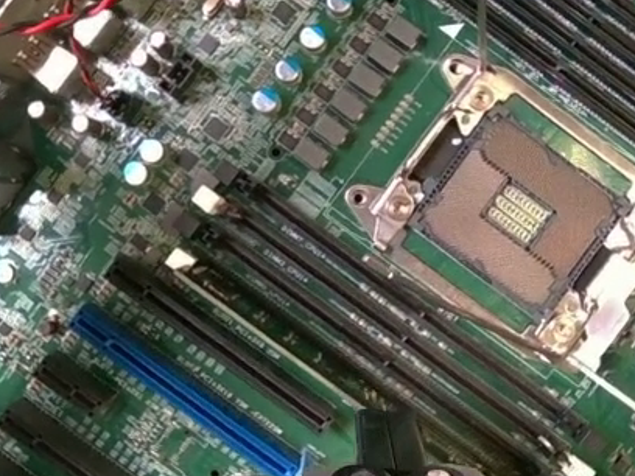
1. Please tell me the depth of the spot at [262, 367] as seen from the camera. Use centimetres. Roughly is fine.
20 cm
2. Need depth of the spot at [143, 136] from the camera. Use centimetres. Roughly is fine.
21 cm
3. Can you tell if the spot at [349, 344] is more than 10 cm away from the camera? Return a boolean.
true
